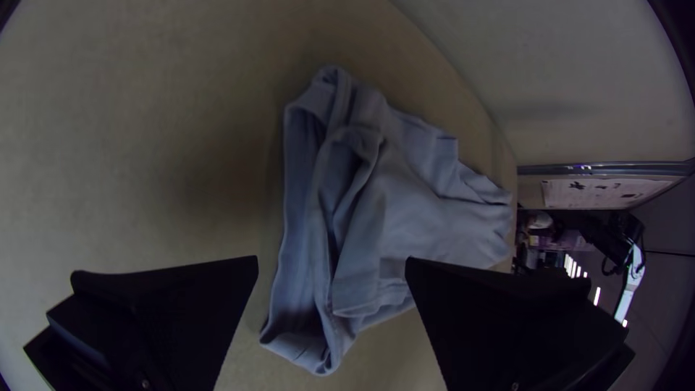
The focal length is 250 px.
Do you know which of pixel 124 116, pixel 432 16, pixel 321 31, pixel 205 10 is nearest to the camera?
pixel 124 116

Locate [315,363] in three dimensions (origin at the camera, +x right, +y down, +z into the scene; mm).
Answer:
(-11, 106, 136)

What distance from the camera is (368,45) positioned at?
220 mm

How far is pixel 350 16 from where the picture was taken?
20.5cm

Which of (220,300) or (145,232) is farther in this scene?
(145,232)

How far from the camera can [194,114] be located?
0.407 ft

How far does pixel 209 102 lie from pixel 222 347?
0.427ft

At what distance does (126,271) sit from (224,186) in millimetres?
80

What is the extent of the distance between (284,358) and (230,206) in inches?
4.82

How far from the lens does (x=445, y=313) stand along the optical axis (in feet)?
0.233

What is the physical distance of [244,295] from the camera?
3.61 inches

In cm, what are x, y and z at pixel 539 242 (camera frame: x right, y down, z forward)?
(375.2, 80.1, 330.2)

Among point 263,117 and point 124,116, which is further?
point 263,117

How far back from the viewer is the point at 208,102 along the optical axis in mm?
129

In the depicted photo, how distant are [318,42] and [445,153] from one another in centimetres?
17.8

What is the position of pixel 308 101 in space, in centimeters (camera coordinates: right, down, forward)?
(-1.5, -6.4, 15.5)

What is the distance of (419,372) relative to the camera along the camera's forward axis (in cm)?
30.2

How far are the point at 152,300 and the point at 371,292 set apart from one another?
0.123 meters

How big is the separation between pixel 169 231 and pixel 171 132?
0.182 ft

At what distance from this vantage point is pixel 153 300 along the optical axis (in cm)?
4.1

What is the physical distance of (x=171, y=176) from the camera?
11.8 cm

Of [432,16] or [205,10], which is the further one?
[432,16]

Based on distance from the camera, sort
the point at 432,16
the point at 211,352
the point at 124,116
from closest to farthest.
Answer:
1. the point at 211,352
2. the point at 124,116
3. the point at 432,16
